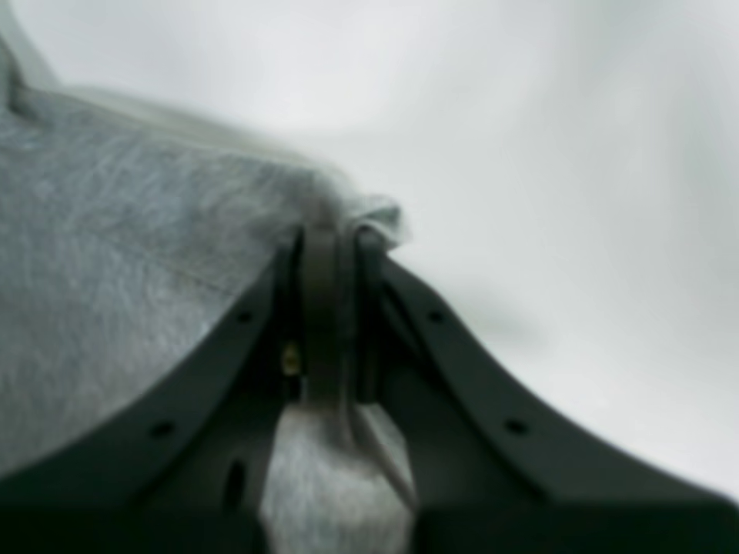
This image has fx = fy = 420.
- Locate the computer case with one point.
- I can't tell, because I don't see any computer case.
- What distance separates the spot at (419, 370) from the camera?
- 3.1 inches
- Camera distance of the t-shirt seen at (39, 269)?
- 5.0 inches
